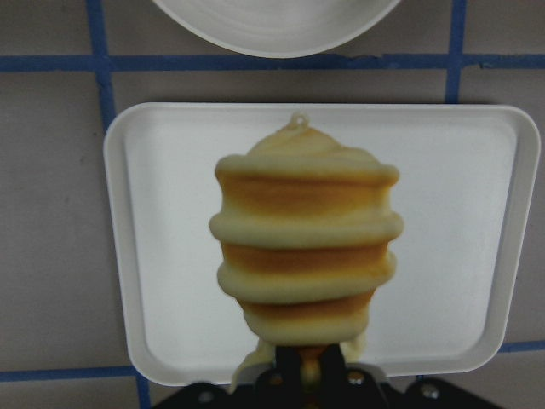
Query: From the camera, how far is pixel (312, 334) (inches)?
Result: 5.0
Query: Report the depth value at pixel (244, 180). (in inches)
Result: 4.7
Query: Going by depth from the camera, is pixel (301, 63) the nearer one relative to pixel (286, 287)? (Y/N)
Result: N
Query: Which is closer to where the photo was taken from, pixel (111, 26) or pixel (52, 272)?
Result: pixel (111, 26)
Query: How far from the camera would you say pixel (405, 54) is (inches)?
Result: 10.7
